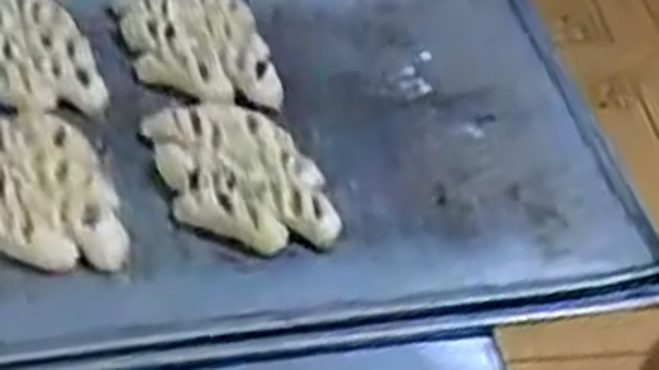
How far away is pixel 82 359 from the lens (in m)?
0.581

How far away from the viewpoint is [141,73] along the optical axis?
0.727m

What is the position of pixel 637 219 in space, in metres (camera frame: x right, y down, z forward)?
(0.180, 0.020, 0.664)

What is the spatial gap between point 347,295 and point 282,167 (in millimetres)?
92

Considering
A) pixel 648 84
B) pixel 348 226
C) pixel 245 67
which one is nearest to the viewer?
pixel 348 226

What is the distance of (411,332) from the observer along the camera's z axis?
0.612m

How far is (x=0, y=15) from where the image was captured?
735 mm

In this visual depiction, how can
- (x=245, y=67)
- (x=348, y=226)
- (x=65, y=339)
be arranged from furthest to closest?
(x=245, y=67), (x=348, y=226), (x=65, y=339)

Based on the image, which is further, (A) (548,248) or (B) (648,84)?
(B) (648,84)

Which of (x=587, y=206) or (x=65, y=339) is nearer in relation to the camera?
(x=65, y=339)

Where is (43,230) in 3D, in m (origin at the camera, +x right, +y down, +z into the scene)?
(-0.157, 0.025, 0.613)

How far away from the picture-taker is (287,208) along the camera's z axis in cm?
64.1

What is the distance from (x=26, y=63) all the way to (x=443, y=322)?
1.014 ft

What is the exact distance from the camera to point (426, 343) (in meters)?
0.613

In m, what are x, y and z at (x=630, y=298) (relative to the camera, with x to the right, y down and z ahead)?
(0.167, 0.063, 0.636)

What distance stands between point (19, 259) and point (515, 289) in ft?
0.895

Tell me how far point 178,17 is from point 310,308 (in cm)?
23.9

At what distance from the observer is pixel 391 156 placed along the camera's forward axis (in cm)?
69.3

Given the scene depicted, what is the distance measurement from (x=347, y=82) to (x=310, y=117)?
4.6cm

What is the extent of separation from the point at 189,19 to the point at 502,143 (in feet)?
0.725

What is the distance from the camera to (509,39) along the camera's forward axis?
2.599 ft

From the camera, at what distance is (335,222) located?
0.638 meters
